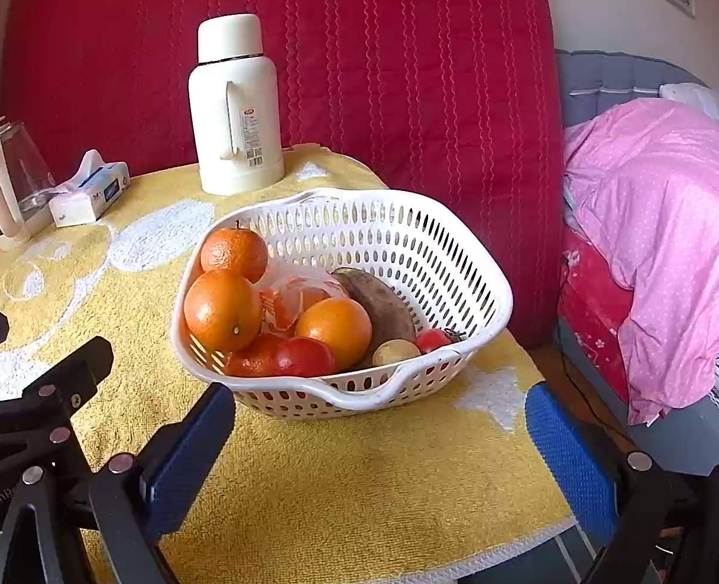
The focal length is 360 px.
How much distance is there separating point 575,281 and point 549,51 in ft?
2.457

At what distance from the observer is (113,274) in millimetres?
313

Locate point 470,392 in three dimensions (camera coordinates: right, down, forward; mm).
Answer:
(67, 62, 209)

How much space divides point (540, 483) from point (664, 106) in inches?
59.17

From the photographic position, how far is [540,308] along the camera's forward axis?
1.118 meters

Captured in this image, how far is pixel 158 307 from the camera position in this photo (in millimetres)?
273

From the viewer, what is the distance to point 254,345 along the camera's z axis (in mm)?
162

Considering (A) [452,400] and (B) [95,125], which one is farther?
(B) [95,125]

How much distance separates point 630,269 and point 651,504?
39.93 inches

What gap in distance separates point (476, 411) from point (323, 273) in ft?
0.412

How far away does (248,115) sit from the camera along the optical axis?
407mm

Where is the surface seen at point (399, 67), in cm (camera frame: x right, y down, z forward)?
(9.7, -57.6, 80.3)

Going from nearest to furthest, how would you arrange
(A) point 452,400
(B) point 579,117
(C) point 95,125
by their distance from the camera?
(A) point 452,400 < (C) point 95,125 < (B) point 579,117

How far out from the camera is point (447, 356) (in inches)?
5.37

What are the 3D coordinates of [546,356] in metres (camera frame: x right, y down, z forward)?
(0.648, 0.227, 1.134)

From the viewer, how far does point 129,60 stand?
0.658m

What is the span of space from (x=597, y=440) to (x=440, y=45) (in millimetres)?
1011

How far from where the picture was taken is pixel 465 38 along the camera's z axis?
2.589 feet

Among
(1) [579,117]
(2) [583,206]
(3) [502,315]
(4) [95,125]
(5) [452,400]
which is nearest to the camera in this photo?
(3) [502,315]

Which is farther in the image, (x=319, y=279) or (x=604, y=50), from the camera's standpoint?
(x=604, y=50)

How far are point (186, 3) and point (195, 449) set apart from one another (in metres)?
1.038

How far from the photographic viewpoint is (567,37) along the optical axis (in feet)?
3.263

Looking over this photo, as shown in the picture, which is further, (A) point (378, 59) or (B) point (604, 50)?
(B) point (604, 50)
